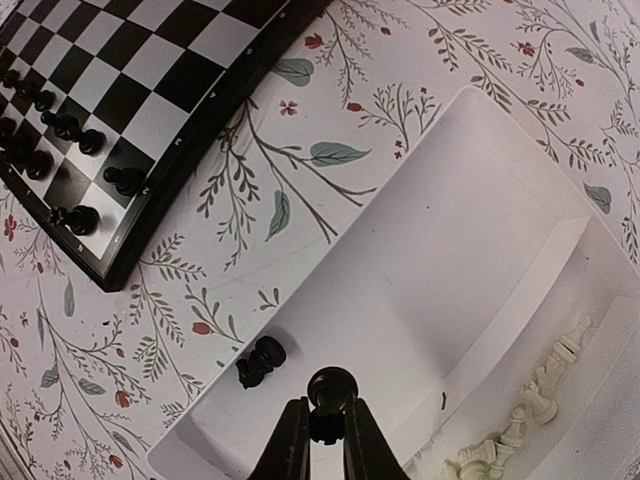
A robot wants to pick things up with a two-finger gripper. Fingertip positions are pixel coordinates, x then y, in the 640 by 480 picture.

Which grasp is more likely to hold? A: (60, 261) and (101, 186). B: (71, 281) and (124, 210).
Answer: A

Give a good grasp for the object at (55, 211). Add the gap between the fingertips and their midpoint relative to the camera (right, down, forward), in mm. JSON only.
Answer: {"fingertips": [[54, 202], [104, 243]], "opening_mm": 48, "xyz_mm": [-137, -9, 159]}

